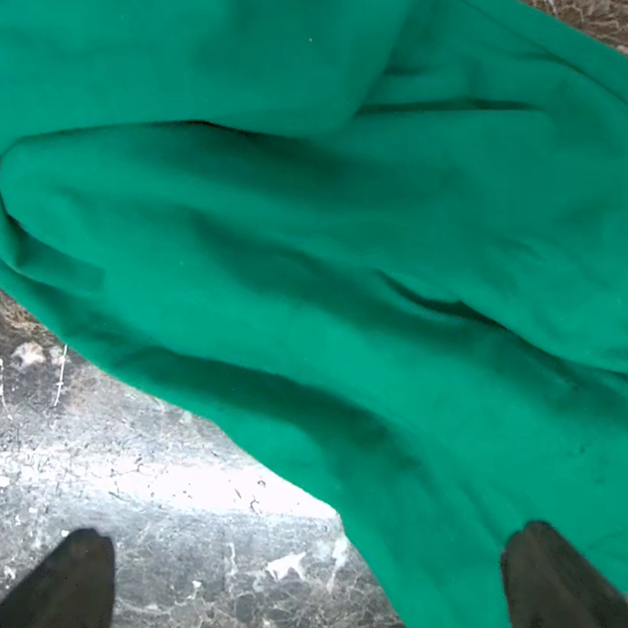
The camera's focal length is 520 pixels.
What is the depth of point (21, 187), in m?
0.220
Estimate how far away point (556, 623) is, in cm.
8.1
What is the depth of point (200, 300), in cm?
22.6
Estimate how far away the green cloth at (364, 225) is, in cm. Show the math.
Actual size ≈ 23.4 cm
Opposite edges: (198, 413), (551, 17)
Apparent size = √((551 − 198)² + (413 − 17)²) = 530 px
Distance = focal length × actual size / apparent size = 520 × 23.4 / 530 = 23.0 cm
